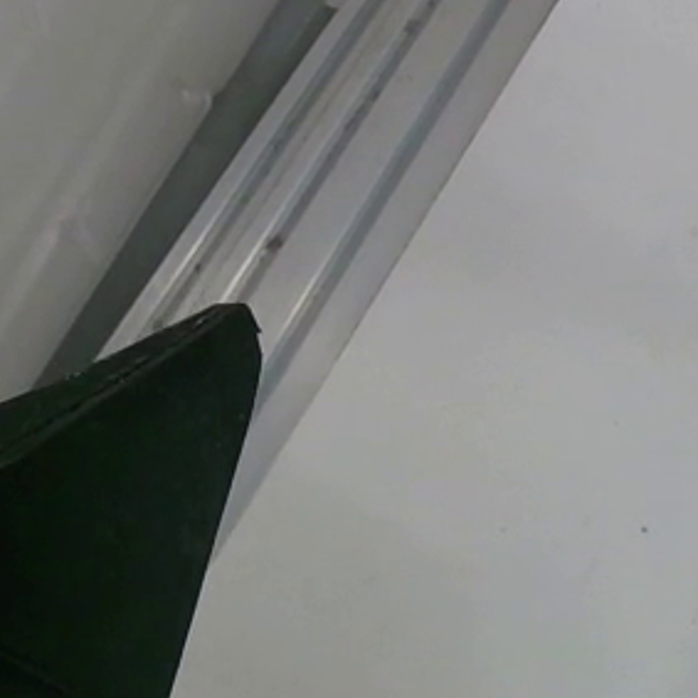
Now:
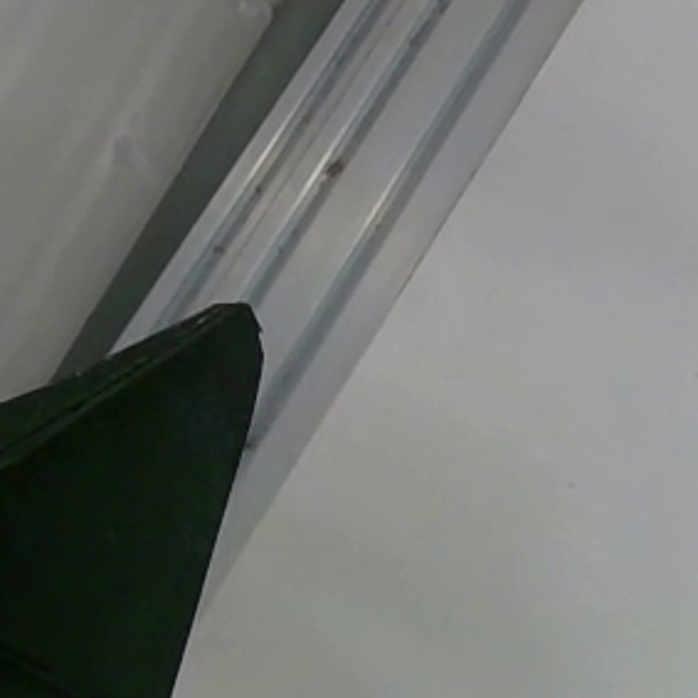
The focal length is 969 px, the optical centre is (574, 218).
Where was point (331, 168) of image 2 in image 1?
[271, 244]
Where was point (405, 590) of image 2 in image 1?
[346, 638]
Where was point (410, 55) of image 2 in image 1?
[345, 138]
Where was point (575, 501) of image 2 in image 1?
[507, 545]
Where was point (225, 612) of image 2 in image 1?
hidden
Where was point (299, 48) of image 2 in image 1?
[238, 133]
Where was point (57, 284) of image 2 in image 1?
out of view
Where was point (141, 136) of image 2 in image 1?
[86, 217]
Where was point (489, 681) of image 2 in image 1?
out of view
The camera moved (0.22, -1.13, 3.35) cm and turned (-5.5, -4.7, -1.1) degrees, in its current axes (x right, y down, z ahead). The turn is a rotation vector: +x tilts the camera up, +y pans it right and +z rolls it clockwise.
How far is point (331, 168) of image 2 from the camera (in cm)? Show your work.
Match in image 1: (271, 244)
Lens distortion: small
With the camera's turn undone = (271, 244) rotated by (5.5, 4.7, 1.1) degrees = (356, 146)
Shift in x = 356 - 331 = 25 px
Pixels from centre = 356 - 574 = -218 px
Depth = (focal length * move right - pixels from centre * move ahead) / shift = (969 * 0.22 - (-218) * 3.35) / 25 = (213.18 - (-730.3)) / 25 = 943.48 / 25 = 37.7 cm
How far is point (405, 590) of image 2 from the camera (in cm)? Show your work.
Match in image 1: (346, 638)
Lens distortion: small
With the camera's turn undone = (346, 638) rotated by (5.5, 4.7, 1.1) degrees = (428, 523)
Shift in y = 523 - 590 = -67 px
Pixels from centre = 523 - 218 = 305 px
Depth = (focal length * move down - pixels from centre * move ahead) / shift = (969 * (-1.13) - 305 * 3.35) / (-67) = (-1094.97 - 1021.75) / (-67) = -2116.72 / (-67) = 31.6 cm
